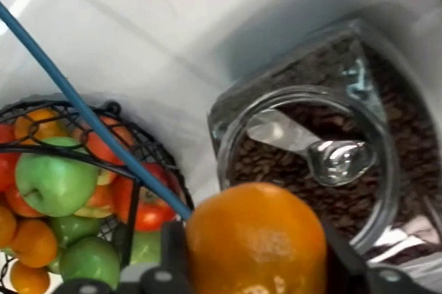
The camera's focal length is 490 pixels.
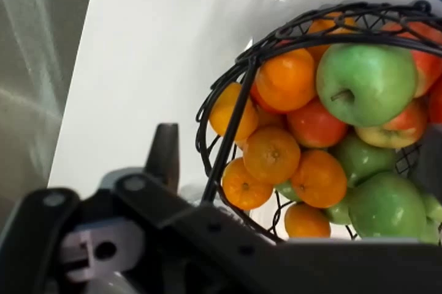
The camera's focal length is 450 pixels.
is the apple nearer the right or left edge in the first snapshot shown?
left

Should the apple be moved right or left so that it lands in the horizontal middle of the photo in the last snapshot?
left

